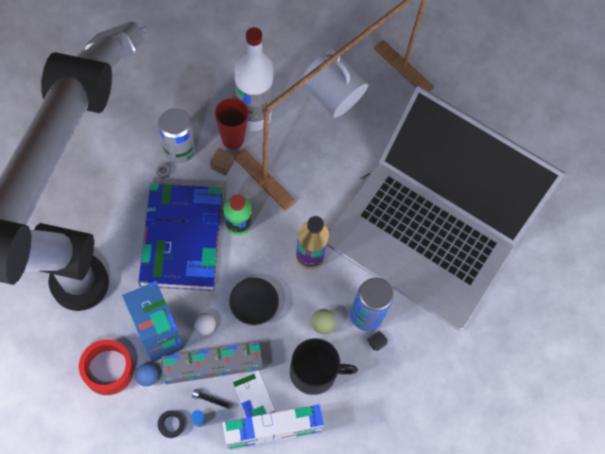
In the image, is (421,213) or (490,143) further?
(421,213)

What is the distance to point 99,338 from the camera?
1638mm

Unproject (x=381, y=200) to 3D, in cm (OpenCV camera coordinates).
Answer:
(16.4, -5.4, 176.6)

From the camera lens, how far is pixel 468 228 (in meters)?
1.752

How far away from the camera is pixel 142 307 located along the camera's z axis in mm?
1488

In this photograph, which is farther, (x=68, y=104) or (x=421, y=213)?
(x=421, y=213)

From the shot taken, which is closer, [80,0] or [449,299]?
[449,299]

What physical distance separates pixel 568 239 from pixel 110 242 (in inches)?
37.06

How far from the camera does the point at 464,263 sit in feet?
5.652

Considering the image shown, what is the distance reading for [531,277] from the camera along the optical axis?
1733 millimetres

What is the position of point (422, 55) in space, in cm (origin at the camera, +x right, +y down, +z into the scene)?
(27.0, -38.7, 191.9)

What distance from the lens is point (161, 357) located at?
1618mm

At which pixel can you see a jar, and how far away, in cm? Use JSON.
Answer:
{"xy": [371, 304], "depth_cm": 154.1}

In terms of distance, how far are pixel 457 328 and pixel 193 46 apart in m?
0.842

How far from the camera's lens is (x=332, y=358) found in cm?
163.3

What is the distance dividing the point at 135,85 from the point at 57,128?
1.849 ft

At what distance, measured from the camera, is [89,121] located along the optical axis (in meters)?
1.812

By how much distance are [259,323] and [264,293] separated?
0.070 metres

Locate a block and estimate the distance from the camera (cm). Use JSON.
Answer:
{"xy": [222, 162], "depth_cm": 175.3}
